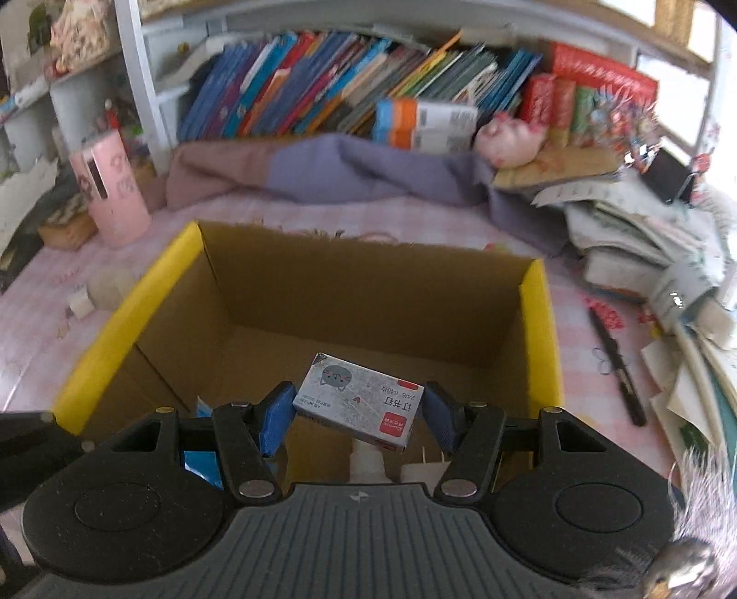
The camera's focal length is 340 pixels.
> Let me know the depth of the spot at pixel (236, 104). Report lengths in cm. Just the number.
52.8
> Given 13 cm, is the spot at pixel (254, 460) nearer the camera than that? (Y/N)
Y
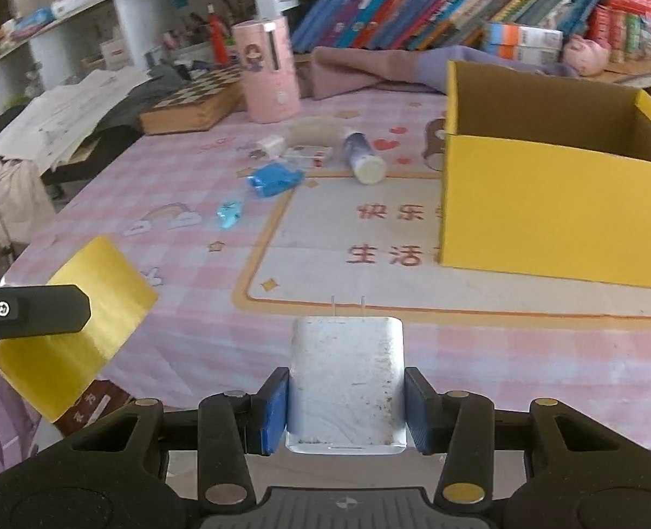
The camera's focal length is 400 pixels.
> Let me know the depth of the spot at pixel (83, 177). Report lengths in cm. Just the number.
66.2
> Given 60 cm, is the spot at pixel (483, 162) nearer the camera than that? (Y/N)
Y
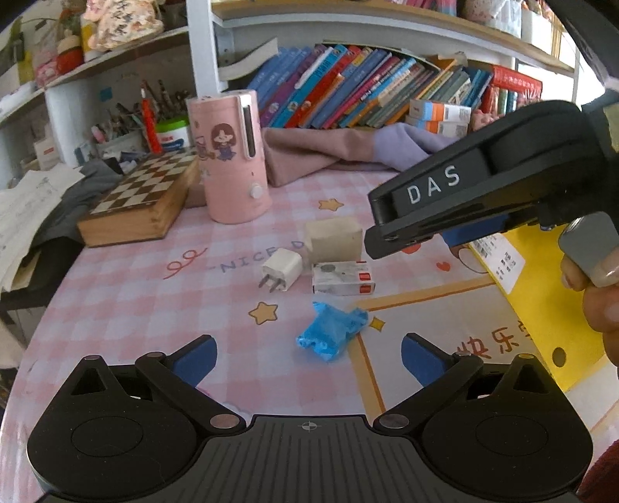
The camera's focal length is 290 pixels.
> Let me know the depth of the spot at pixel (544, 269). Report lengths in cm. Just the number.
19.2
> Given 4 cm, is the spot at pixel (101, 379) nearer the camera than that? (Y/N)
N
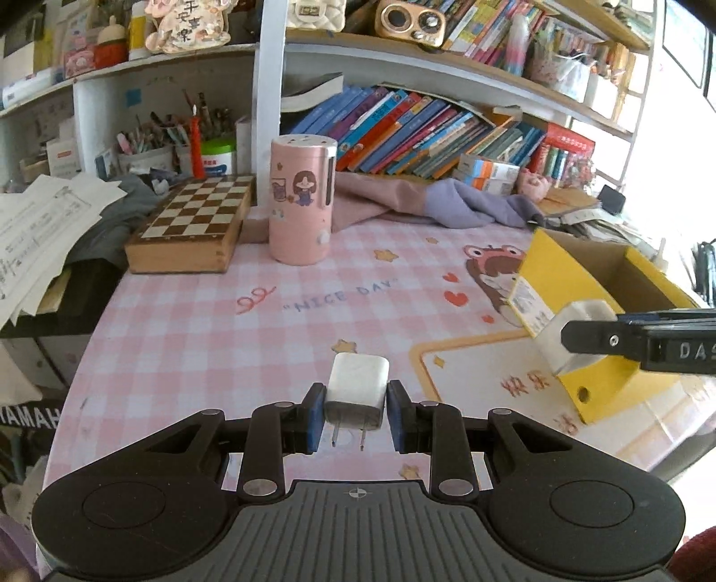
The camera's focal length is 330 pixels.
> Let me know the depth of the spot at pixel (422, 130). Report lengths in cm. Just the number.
64.3
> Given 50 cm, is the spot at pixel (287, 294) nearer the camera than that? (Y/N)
Y
